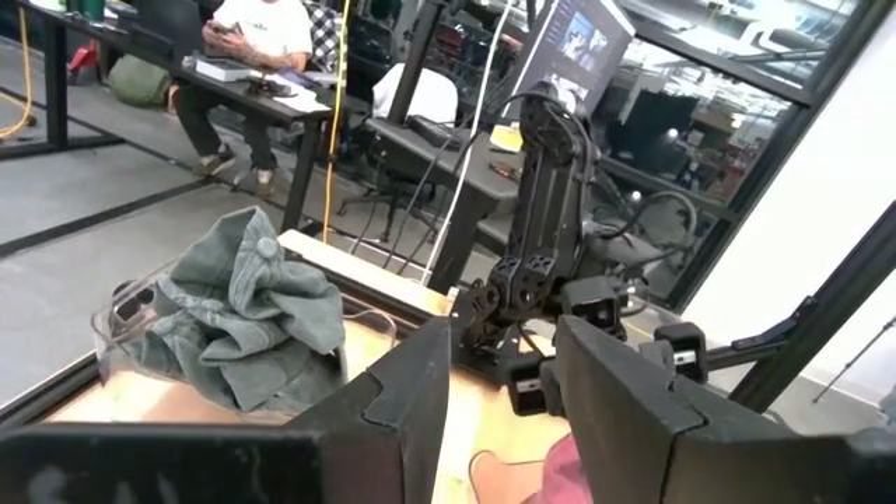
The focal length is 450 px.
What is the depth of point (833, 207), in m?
2.836
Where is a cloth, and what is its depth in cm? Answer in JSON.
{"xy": [244, 338], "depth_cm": 33.9}
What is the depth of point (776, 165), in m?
2.984
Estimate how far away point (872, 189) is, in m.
2.722
